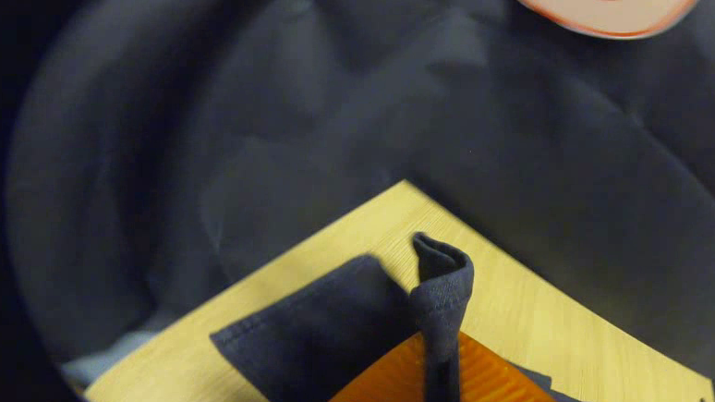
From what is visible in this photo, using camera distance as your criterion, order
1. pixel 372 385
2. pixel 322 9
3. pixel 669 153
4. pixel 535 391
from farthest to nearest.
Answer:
pixel 322 9 > pixel 669 153 > pixel 372 385 > pixel 535 391

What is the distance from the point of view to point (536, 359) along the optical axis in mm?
331

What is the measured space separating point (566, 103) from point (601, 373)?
518 millimetres

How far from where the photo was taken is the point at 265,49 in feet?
1.235

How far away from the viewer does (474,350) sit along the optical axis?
0.104m

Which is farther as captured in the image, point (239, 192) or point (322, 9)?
point (239, 192)

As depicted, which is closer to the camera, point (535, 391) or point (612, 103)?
point (535, 391)

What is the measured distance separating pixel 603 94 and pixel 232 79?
1.656ft

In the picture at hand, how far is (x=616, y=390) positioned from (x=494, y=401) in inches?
21.87

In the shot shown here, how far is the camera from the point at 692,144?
0.445 ft

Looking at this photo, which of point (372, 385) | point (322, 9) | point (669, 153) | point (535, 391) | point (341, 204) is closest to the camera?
point (535, 391)

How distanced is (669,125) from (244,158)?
616 millimetres

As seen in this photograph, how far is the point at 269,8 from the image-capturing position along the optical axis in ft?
1.069

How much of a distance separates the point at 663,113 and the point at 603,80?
0.071 m

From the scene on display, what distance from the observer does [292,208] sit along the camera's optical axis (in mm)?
547

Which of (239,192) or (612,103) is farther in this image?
(239,192)

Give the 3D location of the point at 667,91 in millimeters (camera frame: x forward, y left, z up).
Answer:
(136, -266, 123)

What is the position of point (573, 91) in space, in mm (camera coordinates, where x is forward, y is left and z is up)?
(203, -191, 121)

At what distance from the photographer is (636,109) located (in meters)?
0.165

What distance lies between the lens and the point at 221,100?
44.6 cm

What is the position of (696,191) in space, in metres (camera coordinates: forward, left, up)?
(0.143, -0.324, 0.014)

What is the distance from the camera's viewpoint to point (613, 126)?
188mm

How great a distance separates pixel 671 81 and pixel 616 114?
7.6 cm
